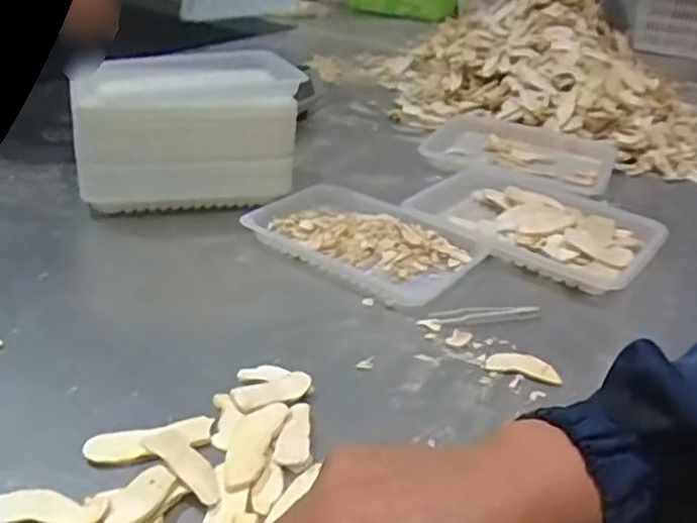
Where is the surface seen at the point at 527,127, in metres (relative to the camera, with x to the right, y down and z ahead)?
(0.289, -0.216, 1.081)

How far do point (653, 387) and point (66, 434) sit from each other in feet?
1.190

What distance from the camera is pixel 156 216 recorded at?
0.744 meters

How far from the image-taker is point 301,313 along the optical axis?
1.991ft

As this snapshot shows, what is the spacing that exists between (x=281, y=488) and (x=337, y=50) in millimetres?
1295

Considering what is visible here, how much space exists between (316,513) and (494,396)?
0.956 feet

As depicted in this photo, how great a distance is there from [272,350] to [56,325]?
18.1 cm

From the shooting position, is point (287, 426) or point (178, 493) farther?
point (287, 426)

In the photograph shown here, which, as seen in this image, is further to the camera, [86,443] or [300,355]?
[300,355]

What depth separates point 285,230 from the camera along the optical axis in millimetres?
736

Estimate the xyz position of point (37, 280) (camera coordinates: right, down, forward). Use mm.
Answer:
(-282, 17, 609)

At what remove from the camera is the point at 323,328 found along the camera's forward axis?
0.587 m

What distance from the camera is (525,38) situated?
3.923 feet

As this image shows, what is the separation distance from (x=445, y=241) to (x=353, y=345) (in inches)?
8.36

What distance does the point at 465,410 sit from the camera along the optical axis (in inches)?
20.38

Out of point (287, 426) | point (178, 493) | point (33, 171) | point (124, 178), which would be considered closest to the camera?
point (178, 493)

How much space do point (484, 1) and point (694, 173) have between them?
1.158m

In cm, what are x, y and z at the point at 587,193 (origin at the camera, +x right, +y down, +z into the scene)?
(31.0, -8.8, 86.9)

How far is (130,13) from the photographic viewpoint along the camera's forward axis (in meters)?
1.141

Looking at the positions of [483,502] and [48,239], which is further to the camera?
[48,239]

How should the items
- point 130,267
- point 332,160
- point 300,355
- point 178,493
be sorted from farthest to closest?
point 332,160
point 130,267
point 300,355
point 178,493

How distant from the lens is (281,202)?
784 millimetres

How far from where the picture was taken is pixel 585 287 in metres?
0.685
